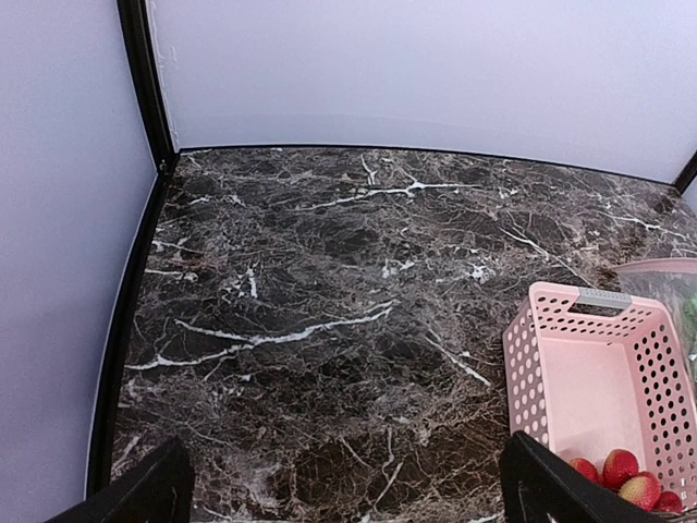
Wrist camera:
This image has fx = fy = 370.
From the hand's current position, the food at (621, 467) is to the right.
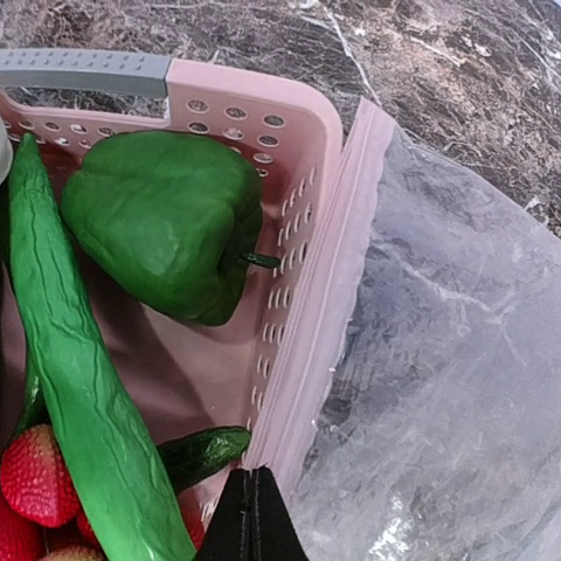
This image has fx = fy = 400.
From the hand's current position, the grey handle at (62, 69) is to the left.
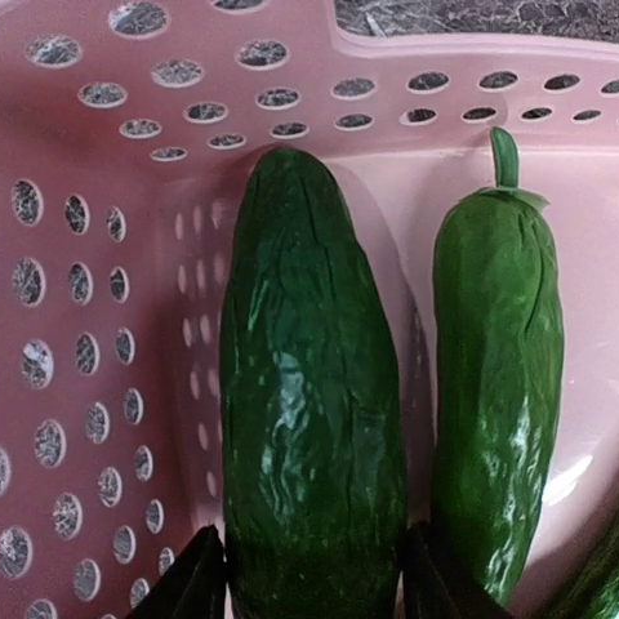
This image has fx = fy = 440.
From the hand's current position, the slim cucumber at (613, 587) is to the right.
